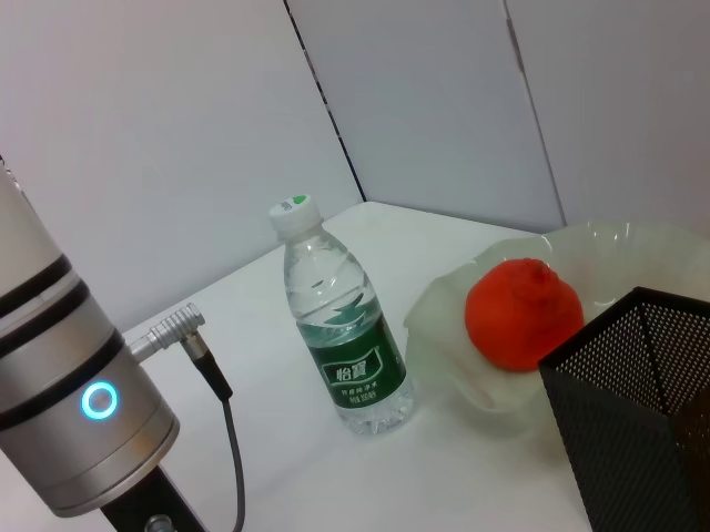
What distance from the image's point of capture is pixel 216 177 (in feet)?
2.982

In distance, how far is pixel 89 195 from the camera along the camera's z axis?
844mm

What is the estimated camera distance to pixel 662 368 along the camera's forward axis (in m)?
0.346

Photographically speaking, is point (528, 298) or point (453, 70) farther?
point (453, 70)

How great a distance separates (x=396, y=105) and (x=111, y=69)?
34.8 cm

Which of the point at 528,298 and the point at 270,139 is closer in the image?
the point at 528,298

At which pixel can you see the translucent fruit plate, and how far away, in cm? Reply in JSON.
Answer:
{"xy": [622, 249], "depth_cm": 51.7}

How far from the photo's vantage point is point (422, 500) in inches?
16.31

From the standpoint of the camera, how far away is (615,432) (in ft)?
0.936

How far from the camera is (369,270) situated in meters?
0.766

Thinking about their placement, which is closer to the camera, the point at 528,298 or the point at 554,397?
the point at 554,397

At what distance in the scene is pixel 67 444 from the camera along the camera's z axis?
26.9 cm

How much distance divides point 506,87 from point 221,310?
426 millimetres

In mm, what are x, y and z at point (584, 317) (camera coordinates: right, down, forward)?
(168, 38, 513)

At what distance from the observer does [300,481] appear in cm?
47.4

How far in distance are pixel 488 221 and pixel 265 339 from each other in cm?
28.4

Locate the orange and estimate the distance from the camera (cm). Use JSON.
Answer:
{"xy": [521, 311], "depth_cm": 47.0}

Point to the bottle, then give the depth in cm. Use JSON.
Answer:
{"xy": [344, 320], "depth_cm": 45.0}

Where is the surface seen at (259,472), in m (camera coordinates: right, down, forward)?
(-0.077, 0.152, 0.501)

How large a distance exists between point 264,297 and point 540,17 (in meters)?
0.440
